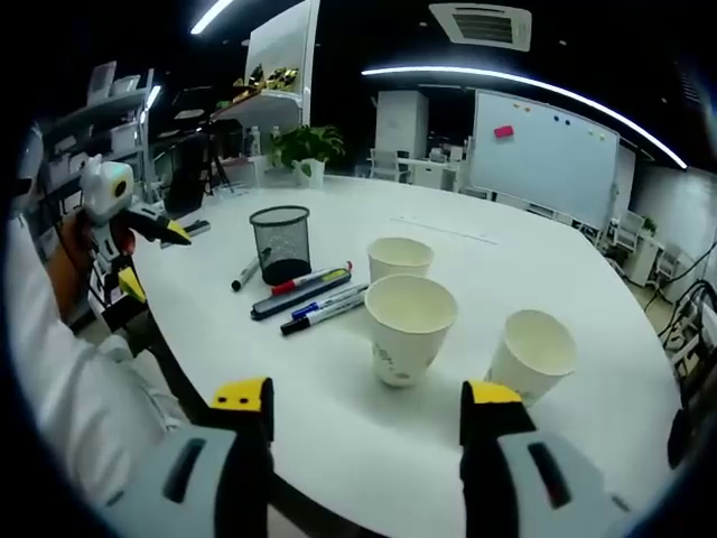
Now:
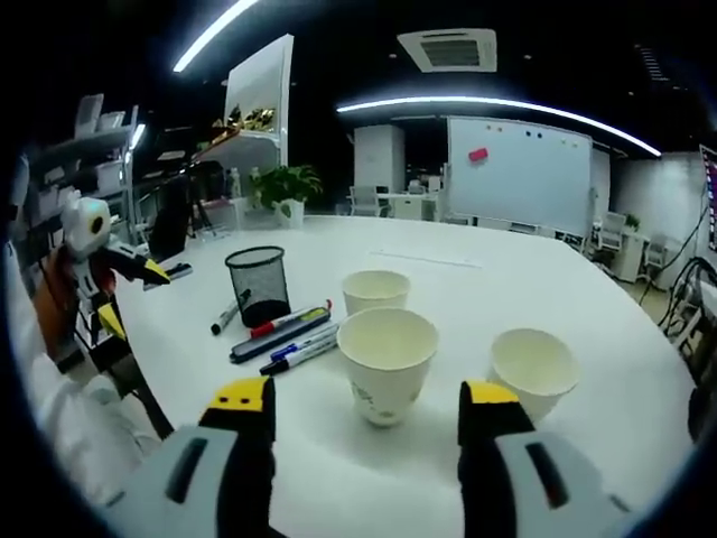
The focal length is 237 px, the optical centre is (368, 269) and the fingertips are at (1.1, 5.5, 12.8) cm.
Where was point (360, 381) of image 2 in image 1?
[382, 342]
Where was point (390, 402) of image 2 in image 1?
[408, 364]
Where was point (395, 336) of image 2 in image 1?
[417, 303]
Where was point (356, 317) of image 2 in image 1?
[382, 282]
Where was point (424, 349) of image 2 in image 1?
[444, 317]
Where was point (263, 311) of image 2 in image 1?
[285, 269]
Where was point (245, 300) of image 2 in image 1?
[266, 258]
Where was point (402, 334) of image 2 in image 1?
[424, 301]
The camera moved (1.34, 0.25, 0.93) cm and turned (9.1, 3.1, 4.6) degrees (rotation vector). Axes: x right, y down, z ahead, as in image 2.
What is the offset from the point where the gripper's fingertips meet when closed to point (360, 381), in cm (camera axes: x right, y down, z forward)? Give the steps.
Same point in image 1: (382, 342)
Lens distortion: too large to triangulate
Depth by eye ≈ 14.6 cm
Right of the camera ≈ -0.6 cm
Down from the camera ≈ 7.5 cm
From the fingertips = (right, down, depth) - fingertips = (-0.6, 7.5, 14.6) - (1.1, 5.5, 12.8) = (-1.7, 2.0, 1.8) cm
Between the fingers? no
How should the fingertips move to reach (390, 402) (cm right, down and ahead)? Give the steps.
Same point in image 1: (408, 364)
Lens distortion: too large to triangulate
Depth by eye ≈ 14.7 cm
Right of the camera ≈ 1.5 cm
Down from the camera ≈ 9.4 cm
From the fingertips = (right, down, depth) - fingertips = (1.5, 9.4, 14.7) - (1.1, 5.5, 12.8) = (0.4, 3.9, 1.9) cm
Between the fingers? no
